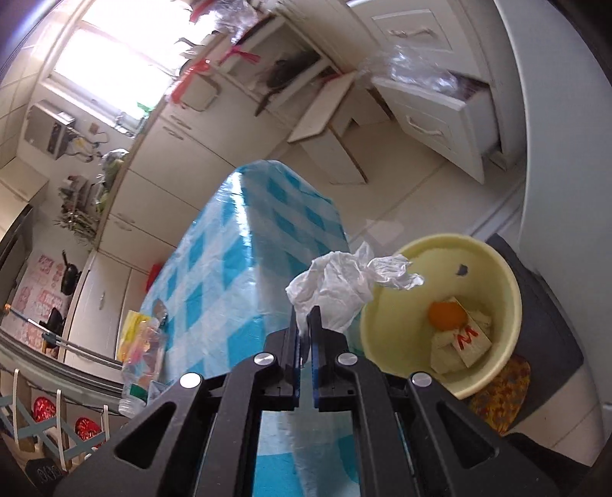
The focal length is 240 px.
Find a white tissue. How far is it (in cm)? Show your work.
Position in the image: (339, 282)
Edge pixels: (329, 253), (362, 306)
Size in pixels = √((362 - 329)² + (306 - 253)²) = 62 px
True size ≈ 3.5 cm
Depth = focal length × true size / size in pixels = 240 × 3.5 / 62 = 13.5 cm
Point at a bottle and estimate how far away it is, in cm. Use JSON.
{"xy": [143, 361], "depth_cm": 24.5}
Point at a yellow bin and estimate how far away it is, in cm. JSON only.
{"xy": [396, 328], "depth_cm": 34.0}
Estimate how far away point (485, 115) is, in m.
0.304
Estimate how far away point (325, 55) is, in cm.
71.7
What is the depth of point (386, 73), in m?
0.412
